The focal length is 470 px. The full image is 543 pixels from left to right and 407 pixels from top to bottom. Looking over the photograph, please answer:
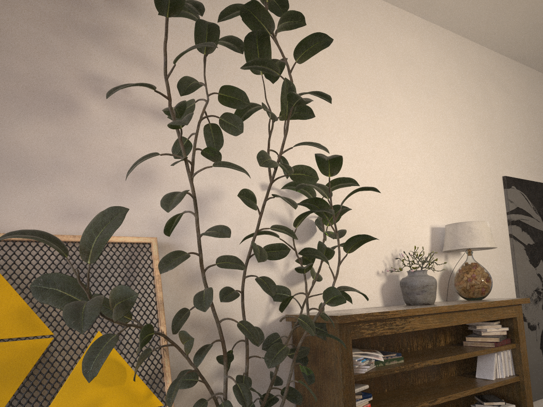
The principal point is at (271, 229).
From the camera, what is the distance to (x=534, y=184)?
4665mm

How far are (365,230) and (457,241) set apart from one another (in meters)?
0.76

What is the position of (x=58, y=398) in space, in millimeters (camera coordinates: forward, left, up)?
(1836, 835, -663)

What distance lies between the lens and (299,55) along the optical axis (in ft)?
6.94

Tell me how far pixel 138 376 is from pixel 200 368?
0.44 m

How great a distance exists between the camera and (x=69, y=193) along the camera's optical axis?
2168mm

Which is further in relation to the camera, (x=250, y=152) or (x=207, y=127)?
(x=250, y=152)

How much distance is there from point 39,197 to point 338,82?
2122mm

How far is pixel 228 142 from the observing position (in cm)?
270

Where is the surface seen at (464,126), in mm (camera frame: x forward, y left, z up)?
(4139, -1704, 903)

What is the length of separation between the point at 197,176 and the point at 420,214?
189 centimetres

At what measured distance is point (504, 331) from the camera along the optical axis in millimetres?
3391

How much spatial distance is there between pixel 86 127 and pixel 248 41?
87 centimetres

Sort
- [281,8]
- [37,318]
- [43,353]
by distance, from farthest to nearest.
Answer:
[281,8], [43,353], [37,318]

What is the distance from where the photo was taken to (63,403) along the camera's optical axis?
1842 millimetres

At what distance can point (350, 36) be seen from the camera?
11.3 feet

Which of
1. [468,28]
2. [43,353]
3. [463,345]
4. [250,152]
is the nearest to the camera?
[43,353]

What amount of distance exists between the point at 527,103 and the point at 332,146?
2916mm

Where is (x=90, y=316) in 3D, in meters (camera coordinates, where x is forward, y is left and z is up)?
(1.42, 0.54, -0.26)

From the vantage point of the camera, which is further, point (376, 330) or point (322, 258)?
point (376, 330)

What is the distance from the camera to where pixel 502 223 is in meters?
4.28

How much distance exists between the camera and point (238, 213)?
2680 millimetres

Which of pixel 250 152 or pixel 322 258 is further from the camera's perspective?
pixel 250 152
